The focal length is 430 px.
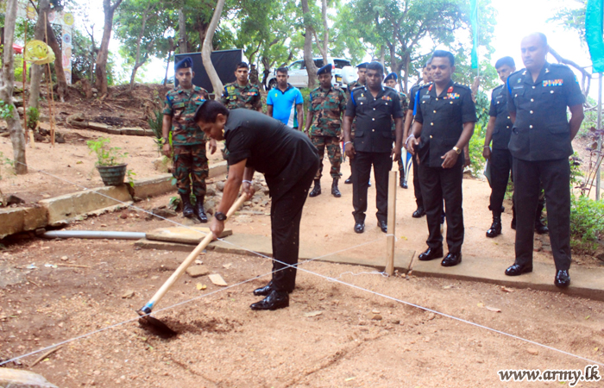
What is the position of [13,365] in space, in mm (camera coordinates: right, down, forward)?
(-1511, 897, 2273)

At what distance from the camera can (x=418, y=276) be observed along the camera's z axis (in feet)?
12.2

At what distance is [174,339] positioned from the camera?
2693 mm

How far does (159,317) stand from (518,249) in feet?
9.21

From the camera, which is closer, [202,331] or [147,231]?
[202,331]

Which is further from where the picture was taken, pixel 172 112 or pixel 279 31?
pixel 279 31

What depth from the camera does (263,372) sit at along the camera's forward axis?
7.75 ft

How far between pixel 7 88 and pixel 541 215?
7.20 metres

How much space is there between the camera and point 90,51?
1859 cm

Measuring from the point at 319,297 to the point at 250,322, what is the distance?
633mm

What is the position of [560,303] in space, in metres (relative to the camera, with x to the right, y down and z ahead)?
(1.88, 0.80, 3.16)

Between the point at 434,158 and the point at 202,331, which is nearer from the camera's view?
the point at 202,331

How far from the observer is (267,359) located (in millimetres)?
2486

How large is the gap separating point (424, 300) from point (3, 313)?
9.42 feet

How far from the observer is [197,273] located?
3.71m

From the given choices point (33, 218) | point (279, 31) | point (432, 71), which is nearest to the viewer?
point (432, 71)

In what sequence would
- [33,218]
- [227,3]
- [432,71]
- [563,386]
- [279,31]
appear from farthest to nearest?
[279,31] → [227,3] → [33,218] → [432,71] → [563,386]

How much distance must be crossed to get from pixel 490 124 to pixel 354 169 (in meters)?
1.53

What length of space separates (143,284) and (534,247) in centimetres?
383

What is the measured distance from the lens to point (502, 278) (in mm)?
3469

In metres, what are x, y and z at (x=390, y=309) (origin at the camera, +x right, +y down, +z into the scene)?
(0.63, 0.83, 3.12)

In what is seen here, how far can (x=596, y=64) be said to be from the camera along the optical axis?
16.5 ft

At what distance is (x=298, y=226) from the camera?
3229mm
